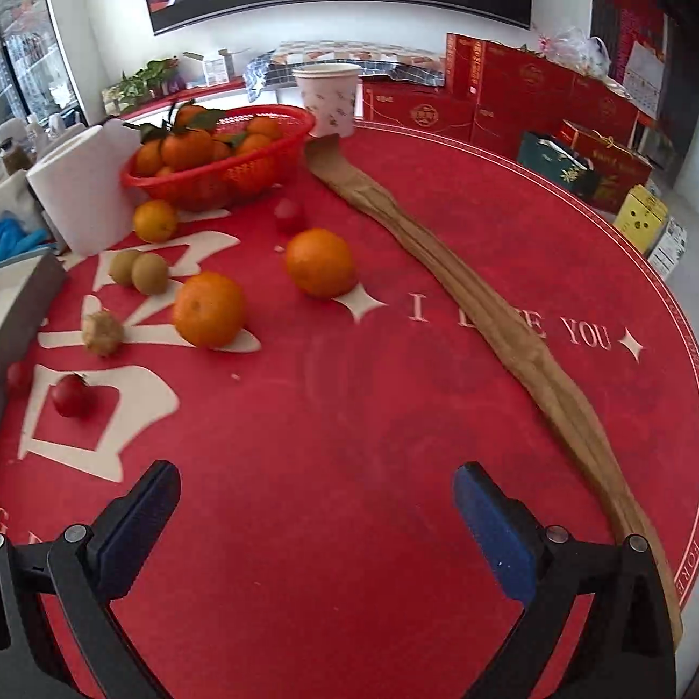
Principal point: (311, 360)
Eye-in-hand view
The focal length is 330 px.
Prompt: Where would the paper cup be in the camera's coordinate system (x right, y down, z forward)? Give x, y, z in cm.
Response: (1.3, -27.9, 24.1)

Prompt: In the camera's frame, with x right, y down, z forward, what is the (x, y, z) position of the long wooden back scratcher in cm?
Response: (10.1, -1.1, 14.4)

